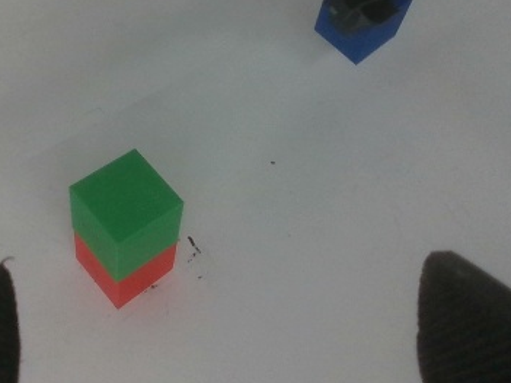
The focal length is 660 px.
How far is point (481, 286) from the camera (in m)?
0.100
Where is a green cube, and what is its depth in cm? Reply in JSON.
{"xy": [125, 203], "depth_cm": 40.5}
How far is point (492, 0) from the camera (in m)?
0.723
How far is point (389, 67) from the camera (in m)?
0.644
